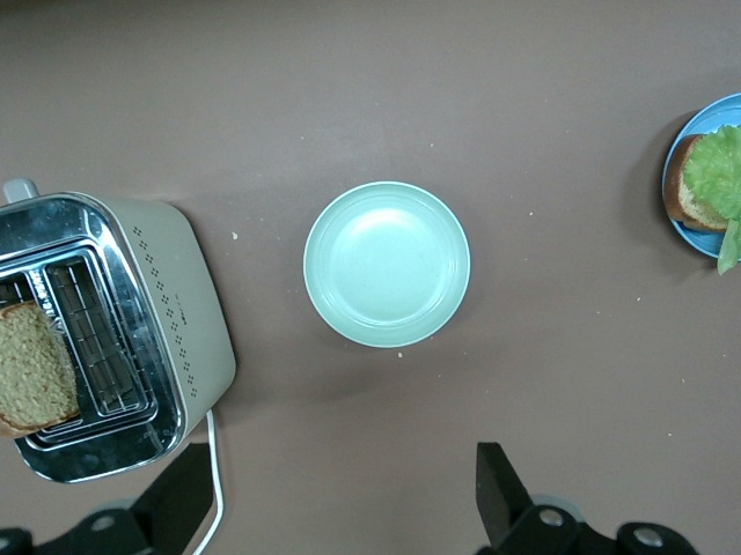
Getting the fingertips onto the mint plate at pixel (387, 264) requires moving three centimetres right, five centimetres up and thirty-nine centimetres forward.
